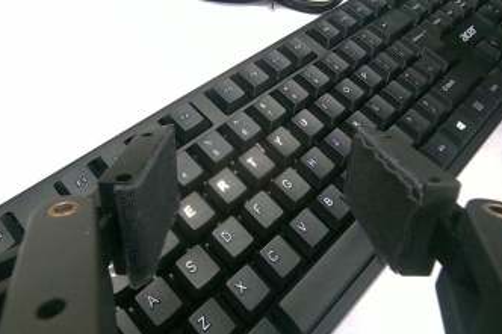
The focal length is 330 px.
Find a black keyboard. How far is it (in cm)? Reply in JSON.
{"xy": [418, 68], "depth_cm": 20.3}
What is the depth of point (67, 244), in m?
0.065
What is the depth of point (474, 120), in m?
0.188
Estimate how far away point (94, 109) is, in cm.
18.2
